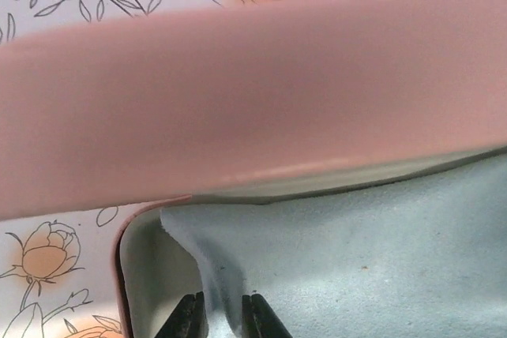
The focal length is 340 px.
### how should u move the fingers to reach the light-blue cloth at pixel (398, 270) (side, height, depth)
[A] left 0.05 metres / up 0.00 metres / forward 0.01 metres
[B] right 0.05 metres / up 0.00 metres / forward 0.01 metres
[B]

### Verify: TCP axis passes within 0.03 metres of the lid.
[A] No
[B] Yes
[A]

